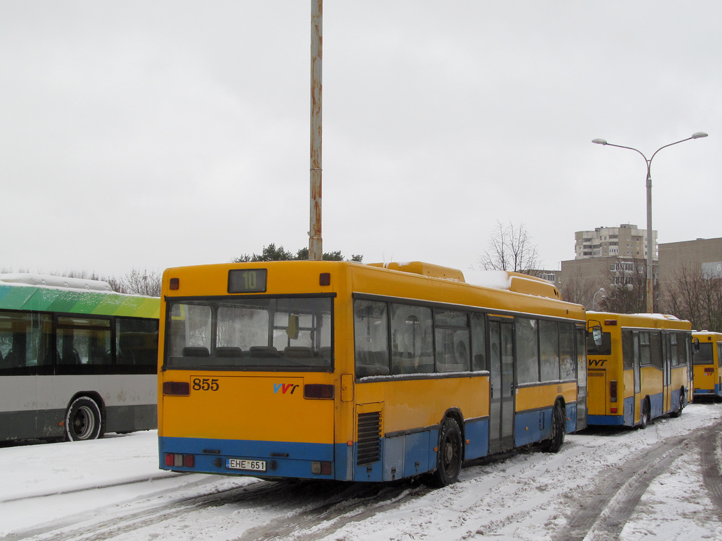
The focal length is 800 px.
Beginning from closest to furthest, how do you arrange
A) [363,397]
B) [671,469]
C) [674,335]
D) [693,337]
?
1. [363,397]
2. [671,469]
3. [674,335]
4. [693,337]

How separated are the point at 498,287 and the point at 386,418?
16.2 feet

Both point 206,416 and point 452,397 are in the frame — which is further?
point 452,397

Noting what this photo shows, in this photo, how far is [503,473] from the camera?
1166cm

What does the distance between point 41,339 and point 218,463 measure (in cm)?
662

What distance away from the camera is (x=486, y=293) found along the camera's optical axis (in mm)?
11921

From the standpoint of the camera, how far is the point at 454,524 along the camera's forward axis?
7.91 m

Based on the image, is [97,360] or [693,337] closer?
[97,360]

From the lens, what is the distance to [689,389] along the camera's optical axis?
81.2 ft

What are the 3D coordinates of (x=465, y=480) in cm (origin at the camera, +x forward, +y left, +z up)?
(1088, -141, -285)

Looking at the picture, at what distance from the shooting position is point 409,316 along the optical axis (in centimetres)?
960

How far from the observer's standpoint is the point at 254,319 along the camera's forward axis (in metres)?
8.67

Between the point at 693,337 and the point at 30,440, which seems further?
the point at 693,337

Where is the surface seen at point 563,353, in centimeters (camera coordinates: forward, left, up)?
(1519, -384, -157)

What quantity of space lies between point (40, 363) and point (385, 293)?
7.57 meters

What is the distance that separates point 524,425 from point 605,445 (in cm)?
349

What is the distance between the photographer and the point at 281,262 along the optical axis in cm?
884

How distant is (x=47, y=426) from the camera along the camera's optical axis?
1373 centimetres

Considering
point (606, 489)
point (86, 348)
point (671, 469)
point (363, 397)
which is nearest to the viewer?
point (363, 397)

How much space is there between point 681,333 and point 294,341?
17.8 metres

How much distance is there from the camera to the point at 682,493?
10.0 metres

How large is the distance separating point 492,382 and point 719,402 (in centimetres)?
2447

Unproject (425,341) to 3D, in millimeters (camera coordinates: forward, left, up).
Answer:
(9971, -808, -881)
